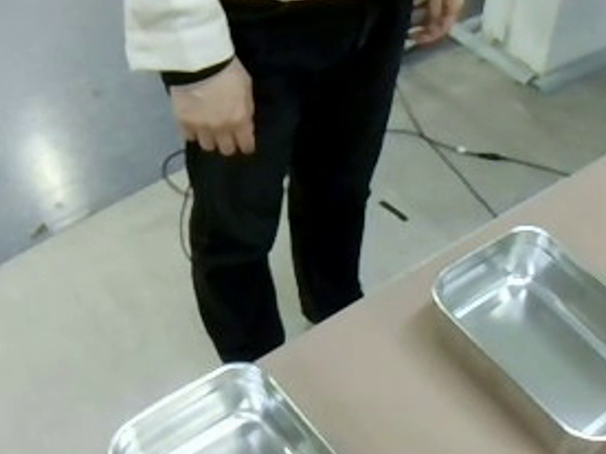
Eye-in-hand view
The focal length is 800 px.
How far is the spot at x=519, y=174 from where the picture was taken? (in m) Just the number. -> 2.08
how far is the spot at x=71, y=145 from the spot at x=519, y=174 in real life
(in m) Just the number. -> 1.24
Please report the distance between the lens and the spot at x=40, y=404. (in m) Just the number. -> 1.63
